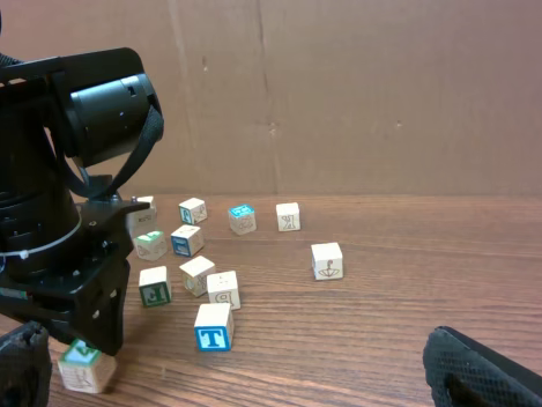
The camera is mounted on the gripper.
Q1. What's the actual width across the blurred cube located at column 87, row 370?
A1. 4.4 centimeters

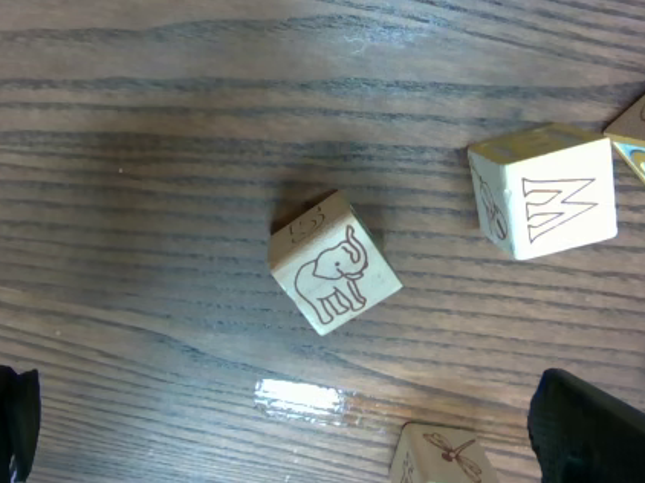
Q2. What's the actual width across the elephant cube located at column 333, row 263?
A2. 3.0 centimeters

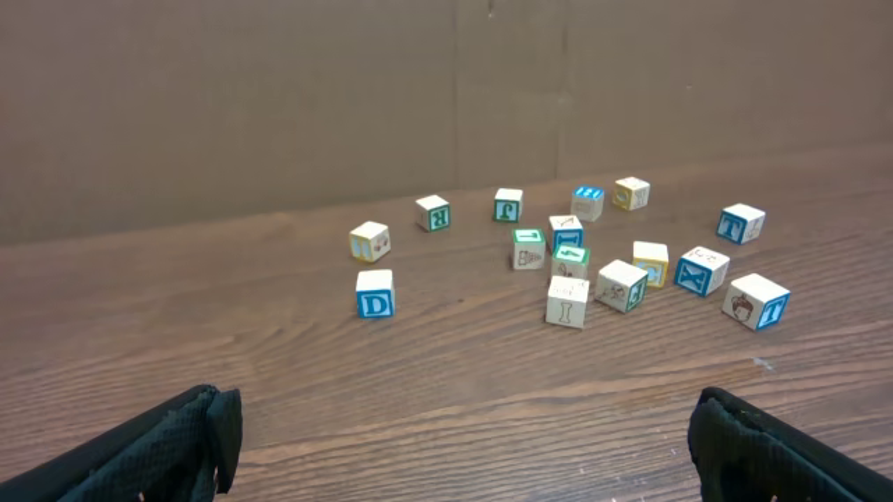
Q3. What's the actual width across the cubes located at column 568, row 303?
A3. 3.0 centimeters

